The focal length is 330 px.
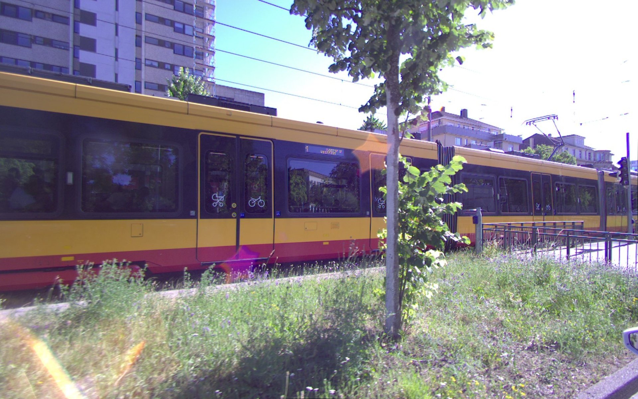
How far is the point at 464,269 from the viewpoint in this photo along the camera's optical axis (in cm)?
593

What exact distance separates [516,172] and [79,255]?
42.7 feet

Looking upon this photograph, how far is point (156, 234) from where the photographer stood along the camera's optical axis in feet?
18.7

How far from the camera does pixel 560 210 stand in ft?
44.8

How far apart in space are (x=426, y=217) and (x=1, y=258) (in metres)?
5.82

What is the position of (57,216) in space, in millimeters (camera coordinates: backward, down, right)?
(-4972, 216, -4010)

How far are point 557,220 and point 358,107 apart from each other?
13469mm

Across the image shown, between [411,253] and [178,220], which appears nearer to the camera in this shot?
[411,253]

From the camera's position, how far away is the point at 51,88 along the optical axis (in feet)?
16.5

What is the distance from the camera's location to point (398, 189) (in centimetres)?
363

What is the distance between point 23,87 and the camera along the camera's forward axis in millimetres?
4877

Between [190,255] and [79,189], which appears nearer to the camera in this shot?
[79,189]

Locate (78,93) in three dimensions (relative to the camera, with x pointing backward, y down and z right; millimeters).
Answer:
(-5205, -1661, -3863)

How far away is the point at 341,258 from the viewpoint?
886cm

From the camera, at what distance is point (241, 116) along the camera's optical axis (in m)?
6.61

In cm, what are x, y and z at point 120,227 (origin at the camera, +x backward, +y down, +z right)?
(-543, 40, -333)

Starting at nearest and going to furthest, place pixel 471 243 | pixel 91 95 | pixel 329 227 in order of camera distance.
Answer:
pixel 91 95 < pixel 329 227 < pixel 471 243

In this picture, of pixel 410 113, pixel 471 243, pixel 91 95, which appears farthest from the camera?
pixel 471 243

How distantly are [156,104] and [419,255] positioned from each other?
5.16 metres

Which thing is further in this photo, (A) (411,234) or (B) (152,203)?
(B) (152,203)

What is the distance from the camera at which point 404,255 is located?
13.0 ft

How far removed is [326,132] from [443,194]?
4.84m

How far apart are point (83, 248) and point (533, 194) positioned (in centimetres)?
1432
